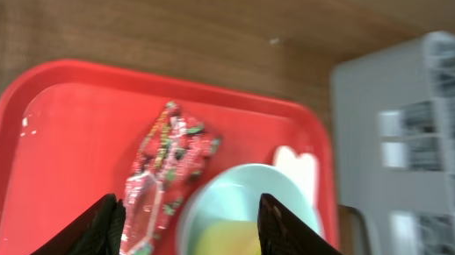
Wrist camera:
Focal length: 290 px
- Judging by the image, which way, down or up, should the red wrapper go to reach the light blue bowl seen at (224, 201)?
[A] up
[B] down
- [B]
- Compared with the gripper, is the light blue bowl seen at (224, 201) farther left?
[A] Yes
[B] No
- [B]
